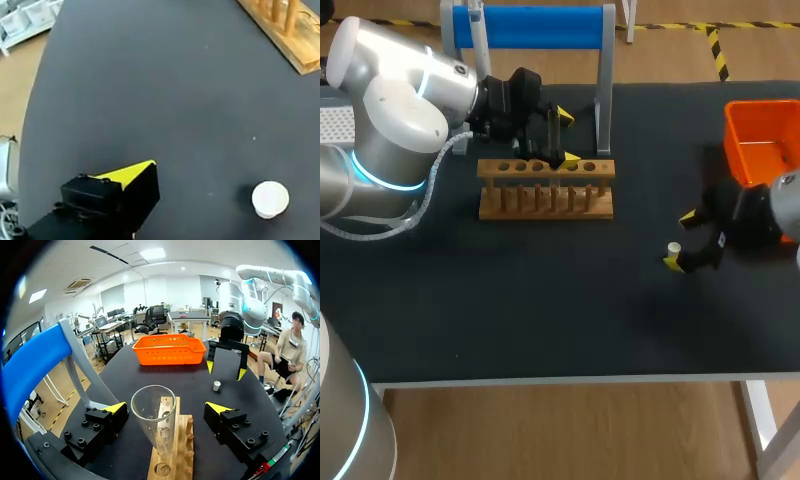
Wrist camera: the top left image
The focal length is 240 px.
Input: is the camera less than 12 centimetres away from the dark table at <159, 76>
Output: No
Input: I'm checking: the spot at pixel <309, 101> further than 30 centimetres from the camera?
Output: No
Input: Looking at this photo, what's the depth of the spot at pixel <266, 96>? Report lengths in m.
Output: 0.194
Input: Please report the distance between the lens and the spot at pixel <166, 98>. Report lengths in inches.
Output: 8.8
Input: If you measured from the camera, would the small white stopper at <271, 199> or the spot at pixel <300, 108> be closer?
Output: small white stopper at <271, 199>
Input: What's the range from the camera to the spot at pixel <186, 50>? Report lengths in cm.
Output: 25.6
